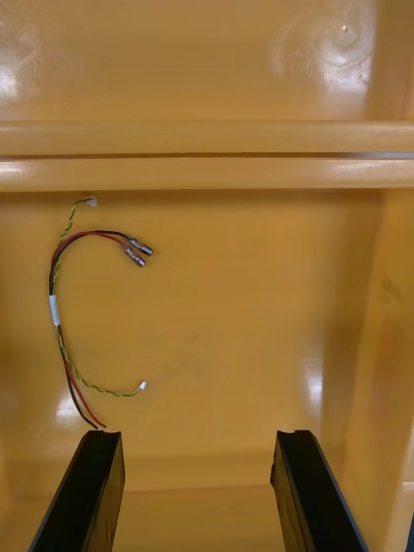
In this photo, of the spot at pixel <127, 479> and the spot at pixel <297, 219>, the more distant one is the spot at pixel <127, 479>.
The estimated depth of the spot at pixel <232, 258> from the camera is 24.9 cm.
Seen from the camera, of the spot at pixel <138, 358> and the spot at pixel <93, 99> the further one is the spot at pixel <138, 358>.
